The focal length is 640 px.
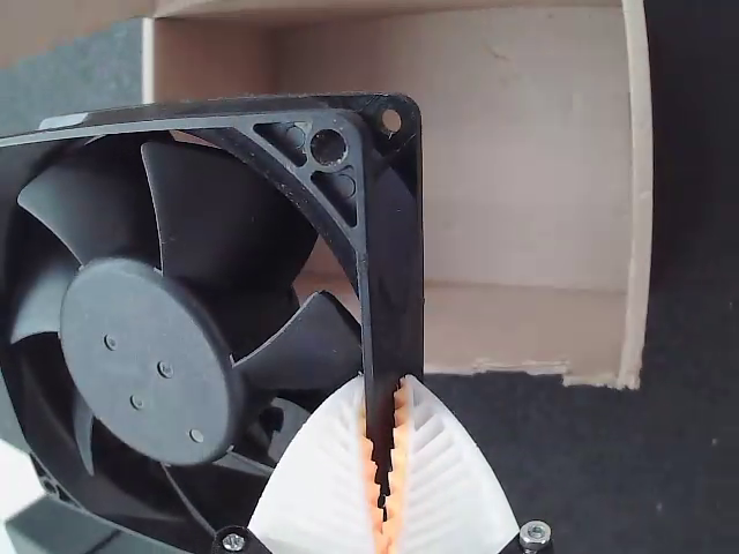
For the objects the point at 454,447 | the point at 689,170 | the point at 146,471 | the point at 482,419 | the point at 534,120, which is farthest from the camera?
the point at 482,419

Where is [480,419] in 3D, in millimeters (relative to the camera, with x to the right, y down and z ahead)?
(48, 61, 293)

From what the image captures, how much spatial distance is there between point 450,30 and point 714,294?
0.160 meters

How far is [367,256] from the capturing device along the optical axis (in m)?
0.123

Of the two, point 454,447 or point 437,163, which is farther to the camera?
point 437,163

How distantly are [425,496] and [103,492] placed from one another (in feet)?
0.457

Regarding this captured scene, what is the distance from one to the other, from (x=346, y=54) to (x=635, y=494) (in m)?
0.249

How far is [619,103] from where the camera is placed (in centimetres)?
23.3

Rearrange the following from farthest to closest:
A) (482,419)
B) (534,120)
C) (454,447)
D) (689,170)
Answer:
1. (482,419)
2. (534,120)
3. (689,170)
4. (454,447)

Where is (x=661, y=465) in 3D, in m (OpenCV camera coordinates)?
(0.133, 0.082, 0.261)

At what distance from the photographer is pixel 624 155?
0.238 m

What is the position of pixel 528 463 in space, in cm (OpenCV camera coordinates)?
(7.2, 8.3, 28.9)

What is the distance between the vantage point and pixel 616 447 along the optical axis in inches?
10.58

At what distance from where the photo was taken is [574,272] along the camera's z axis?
10.21 inches

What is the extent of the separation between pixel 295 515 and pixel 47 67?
1.316 ft

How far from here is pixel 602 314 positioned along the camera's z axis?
9.46 inches

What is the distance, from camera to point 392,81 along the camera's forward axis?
10.63 inches

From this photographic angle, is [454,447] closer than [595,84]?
Yes

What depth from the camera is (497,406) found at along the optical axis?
0.287 metres

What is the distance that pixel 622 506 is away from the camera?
0.274 metres

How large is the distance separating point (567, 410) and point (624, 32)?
6.66 inches

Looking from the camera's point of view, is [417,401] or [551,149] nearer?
[417,401]
